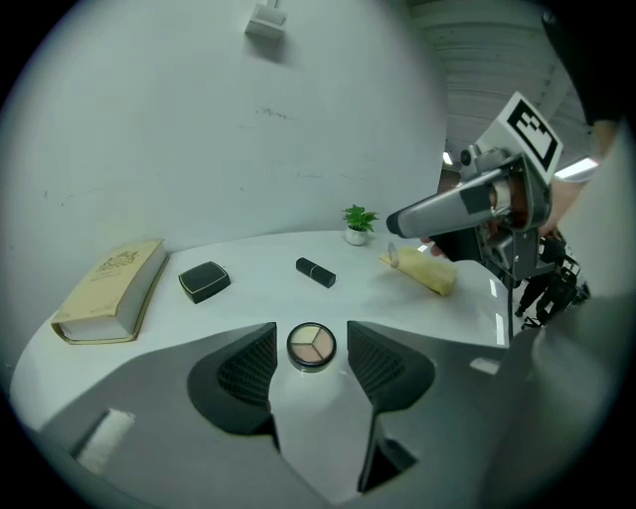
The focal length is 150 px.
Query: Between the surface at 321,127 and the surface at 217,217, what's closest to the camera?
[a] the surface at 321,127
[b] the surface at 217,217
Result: b
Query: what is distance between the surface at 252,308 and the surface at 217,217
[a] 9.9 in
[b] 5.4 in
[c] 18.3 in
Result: a
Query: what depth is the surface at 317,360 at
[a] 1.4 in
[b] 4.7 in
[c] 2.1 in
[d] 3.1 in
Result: b
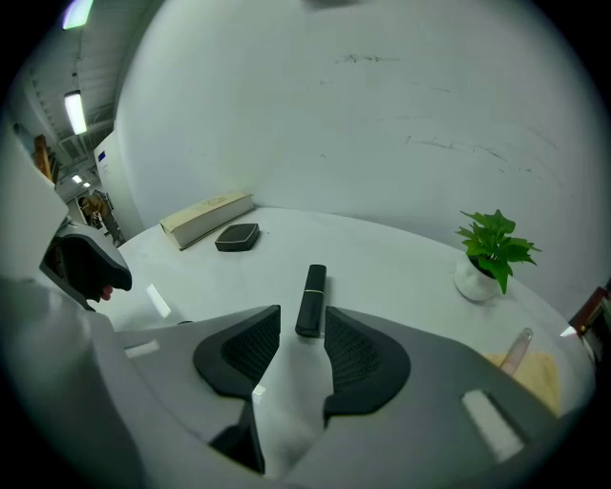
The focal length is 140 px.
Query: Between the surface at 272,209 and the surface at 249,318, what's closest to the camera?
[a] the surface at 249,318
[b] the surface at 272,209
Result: a
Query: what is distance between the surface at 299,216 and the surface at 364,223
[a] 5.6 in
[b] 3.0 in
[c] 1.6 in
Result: a
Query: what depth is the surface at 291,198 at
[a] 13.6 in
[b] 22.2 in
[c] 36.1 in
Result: a
